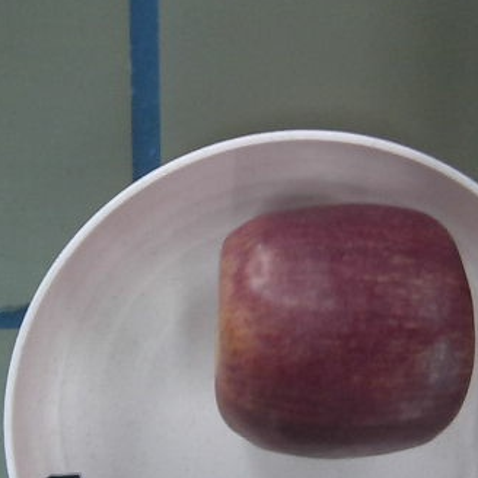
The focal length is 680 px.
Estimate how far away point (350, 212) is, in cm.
17.7
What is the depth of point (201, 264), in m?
0.23
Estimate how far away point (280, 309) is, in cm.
16.2
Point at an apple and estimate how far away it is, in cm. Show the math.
Position in the image: (347, 338)
Opposite edges: (219, 330), (474, 330)
Span in pixels = 474 - 219 = 255 px
True span: about 6.3 cm
Depth = focal length * true span / span in pixels = 680 * 6.3 / 255 = 16.8 cm
